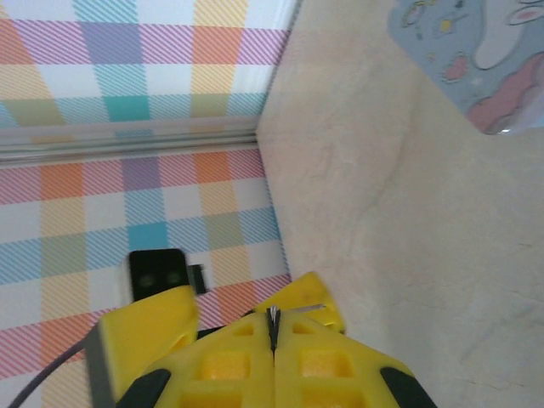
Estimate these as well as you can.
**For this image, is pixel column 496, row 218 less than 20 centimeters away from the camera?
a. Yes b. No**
b

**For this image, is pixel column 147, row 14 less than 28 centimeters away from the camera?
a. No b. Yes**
a

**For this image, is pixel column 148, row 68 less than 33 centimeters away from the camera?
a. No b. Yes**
a

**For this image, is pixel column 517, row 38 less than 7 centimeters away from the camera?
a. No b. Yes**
a

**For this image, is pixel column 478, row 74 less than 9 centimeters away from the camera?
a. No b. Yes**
a

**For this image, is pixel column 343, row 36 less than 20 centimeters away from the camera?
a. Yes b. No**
b

